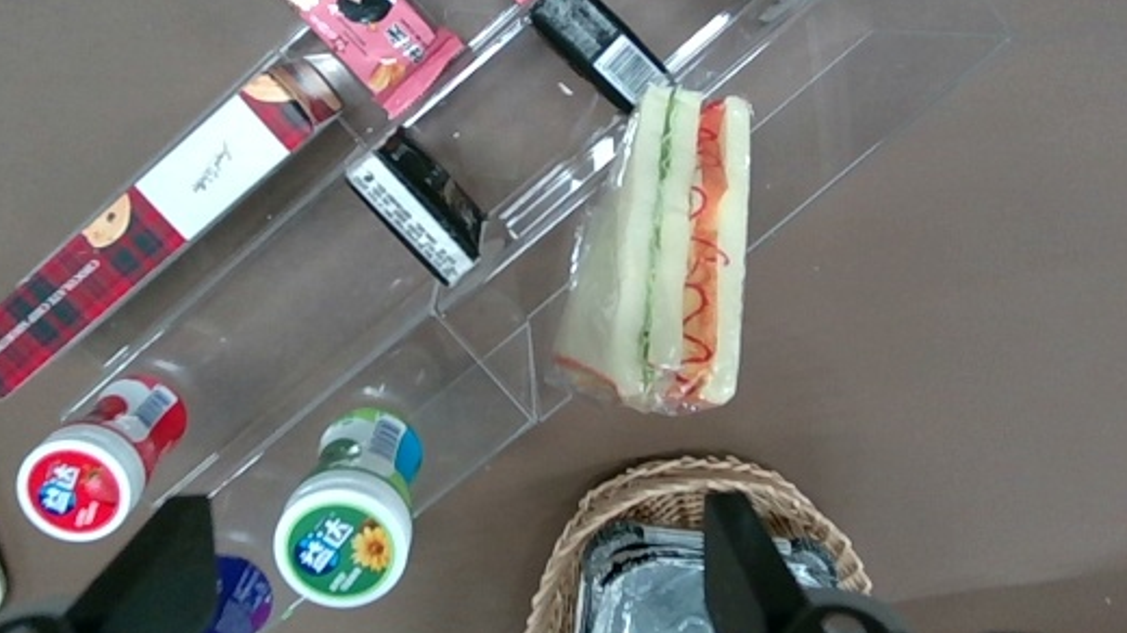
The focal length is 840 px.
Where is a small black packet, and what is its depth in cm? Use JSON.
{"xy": [599, 44], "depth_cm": 38.6}
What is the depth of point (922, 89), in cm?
53.1
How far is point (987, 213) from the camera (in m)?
0.547
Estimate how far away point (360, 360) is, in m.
0.563
